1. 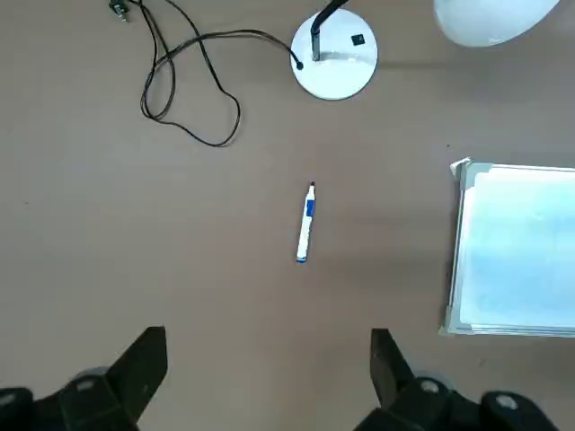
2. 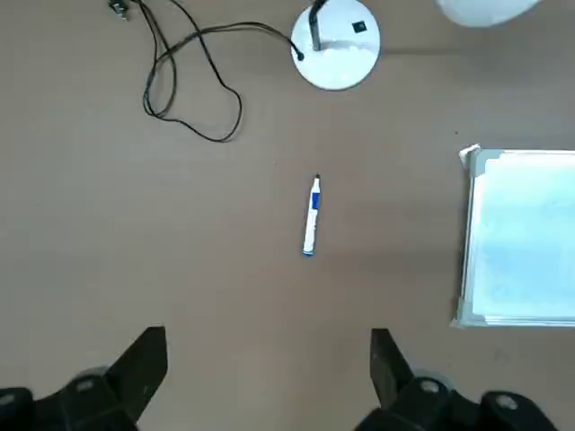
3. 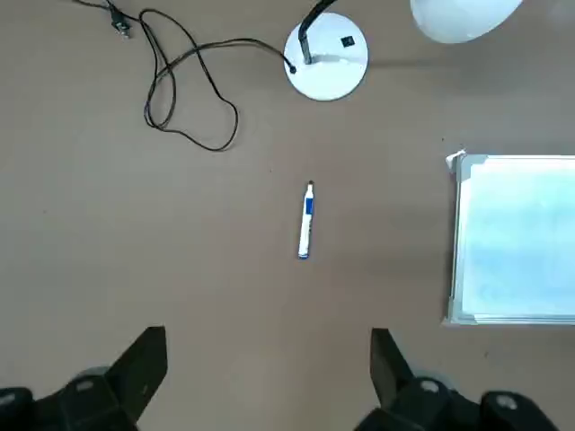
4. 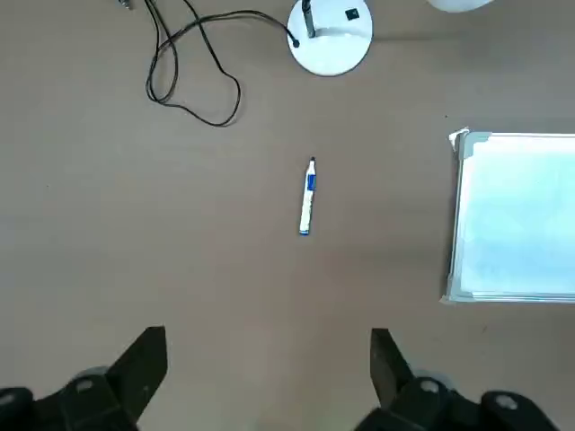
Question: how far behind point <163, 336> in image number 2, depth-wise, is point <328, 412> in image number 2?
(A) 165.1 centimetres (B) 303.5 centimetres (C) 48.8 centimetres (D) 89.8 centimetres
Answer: (C)

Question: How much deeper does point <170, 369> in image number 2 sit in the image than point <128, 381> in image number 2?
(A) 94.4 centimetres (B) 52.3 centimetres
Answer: (B)

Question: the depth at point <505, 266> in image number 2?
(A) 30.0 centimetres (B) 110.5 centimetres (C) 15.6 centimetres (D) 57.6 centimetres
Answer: (D)

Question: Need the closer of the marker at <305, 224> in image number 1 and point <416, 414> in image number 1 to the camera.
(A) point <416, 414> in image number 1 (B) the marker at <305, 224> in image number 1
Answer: (A)

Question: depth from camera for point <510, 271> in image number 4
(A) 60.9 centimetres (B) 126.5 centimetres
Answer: (A)

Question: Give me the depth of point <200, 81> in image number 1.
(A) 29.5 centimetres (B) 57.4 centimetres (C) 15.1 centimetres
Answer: (B)

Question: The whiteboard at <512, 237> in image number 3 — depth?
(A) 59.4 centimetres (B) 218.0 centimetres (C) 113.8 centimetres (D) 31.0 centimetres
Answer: (A)

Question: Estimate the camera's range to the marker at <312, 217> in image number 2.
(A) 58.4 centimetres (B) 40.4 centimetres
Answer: (A)

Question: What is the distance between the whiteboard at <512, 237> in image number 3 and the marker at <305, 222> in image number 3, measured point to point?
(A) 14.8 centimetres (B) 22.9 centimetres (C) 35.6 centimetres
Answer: (C)

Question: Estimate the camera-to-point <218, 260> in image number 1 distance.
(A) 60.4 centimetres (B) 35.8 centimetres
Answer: (A)

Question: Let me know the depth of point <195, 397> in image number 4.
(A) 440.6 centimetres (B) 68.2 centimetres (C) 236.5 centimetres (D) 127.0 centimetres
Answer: (B)

